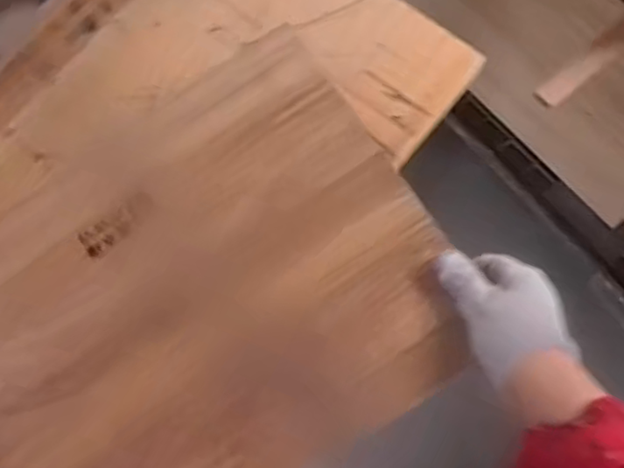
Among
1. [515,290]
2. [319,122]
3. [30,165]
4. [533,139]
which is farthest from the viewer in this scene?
[533,139]

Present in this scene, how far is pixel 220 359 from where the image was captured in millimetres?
518

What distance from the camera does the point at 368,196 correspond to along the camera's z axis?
519 mm

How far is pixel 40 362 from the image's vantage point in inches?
21.93

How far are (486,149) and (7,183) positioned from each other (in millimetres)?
899

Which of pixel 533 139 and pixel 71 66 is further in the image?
pixel 533 139

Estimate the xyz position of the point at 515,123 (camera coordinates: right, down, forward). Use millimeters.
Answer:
(392, -210, 1230)

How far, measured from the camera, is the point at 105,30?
0.684 m

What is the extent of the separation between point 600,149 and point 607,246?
0.187m

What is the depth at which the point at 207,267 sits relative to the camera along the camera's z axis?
0.542 m

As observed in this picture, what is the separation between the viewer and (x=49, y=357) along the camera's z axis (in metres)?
0.557

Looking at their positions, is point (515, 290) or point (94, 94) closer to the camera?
point (515, 290)

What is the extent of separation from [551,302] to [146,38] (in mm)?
458

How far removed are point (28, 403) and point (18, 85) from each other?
0.995ft

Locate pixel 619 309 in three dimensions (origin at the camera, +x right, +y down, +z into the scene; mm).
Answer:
(589, 144, 1184)

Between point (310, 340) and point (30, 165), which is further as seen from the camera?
point (30, 165)

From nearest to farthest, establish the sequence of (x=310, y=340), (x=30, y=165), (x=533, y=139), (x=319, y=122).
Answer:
(x=310, y=340) < (x=319, y=122) < (x=30, y=165) < (x=533, y=139)

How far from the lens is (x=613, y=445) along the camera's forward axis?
33.4 centimetres

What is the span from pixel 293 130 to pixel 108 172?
0.567ft

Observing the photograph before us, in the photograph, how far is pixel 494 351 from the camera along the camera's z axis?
426mm

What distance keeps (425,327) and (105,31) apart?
0.438 m

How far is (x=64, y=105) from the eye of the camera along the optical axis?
66.5 cm

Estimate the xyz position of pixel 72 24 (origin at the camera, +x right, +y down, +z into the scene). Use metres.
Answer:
(-0.225, -0.198, 0.673)
